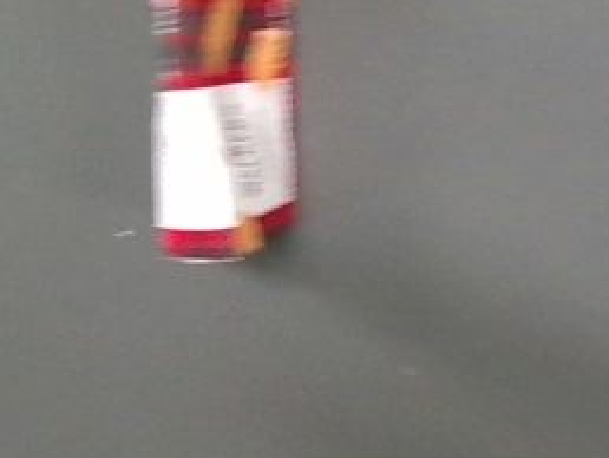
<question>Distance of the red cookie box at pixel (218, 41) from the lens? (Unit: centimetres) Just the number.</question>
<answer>51.3</answer>
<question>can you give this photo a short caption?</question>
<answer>a blurry red package with a white panel sits on a plain grey surface.</answer>
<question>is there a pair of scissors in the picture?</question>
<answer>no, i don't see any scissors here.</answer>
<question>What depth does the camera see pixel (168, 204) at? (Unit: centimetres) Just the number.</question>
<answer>50.9</answer>
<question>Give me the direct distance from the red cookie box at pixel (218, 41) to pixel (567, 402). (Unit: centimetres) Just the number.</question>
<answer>30.6</answer>
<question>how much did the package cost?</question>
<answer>i can't tell what it cost from a photo.</answer>
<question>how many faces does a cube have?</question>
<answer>six faces</answer>
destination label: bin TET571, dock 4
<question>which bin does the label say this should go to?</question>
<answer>it should go to bin TET571.</answer>
